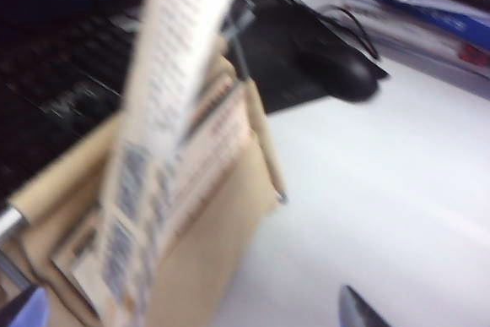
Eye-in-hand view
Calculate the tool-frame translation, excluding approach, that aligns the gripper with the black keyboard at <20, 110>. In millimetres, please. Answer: Move the gripper 178 millimetres to the left and 67 millimetres down.
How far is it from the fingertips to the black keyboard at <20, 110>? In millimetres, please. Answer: 312 millimetres from the fingertips.
